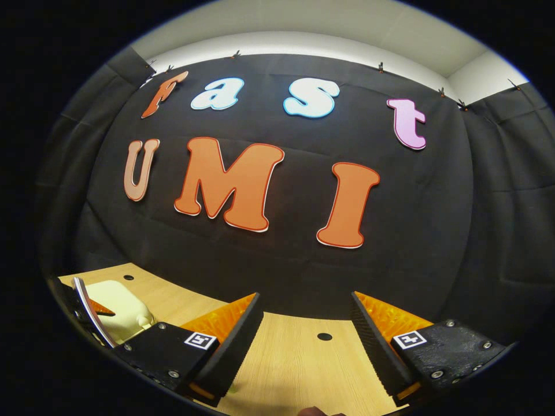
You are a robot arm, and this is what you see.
Depth reading at point (x=225, y=155) in cm? Round it.
=> approximately 60 cm
How far is point (x=274, y=224) from point (x=250, y=200) in cm? Round it.
=> approximately 12 cm
How far away from the viewer does point (x=393, y=122) sit in cm? Round it.
=> approximately 53 cm
Can you tell how far point (x=241, y=212) is from the camera in cm? Round it.
=> approximately 59 cm
Is point (x=163, y=221) nearer the camera than point (x=344, y=101) is? (yes/no)
=> no
How far does point (x=250, y=200) lie from the point of view of this shot in cm? Round it.
=> approximately 59 cm
